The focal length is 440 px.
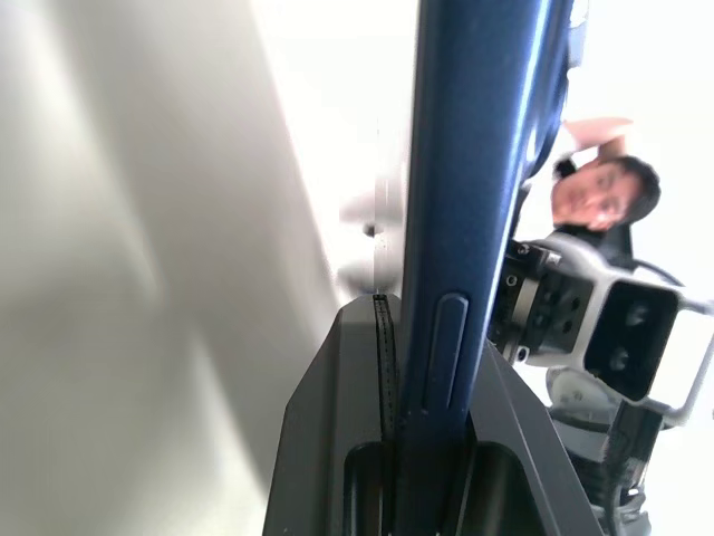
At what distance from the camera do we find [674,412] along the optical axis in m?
0.174

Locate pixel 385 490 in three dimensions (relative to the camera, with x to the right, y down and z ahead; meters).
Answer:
(0.004, 0.031, 0.061)

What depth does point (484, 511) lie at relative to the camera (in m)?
0.060

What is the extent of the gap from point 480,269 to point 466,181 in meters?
0.011

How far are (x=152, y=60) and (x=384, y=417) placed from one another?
0.102m

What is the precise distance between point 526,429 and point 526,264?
149 millimetres

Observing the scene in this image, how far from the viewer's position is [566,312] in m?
0.190

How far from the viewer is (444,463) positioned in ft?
0.197

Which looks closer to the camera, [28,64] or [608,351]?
[28,64]

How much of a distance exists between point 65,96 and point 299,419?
0.080 m

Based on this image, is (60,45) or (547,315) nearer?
(60,45)

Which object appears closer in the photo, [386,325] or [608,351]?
[386,325]

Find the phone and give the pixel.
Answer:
(473, 190)

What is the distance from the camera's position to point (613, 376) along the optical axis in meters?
0.177

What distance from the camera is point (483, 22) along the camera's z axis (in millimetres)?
42

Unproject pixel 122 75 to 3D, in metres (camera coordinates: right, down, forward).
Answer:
(-0.054, -0.045, 0.100)

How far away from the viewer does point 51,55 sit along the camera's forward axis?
86 millimetres

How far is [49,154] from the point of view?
8.4cm
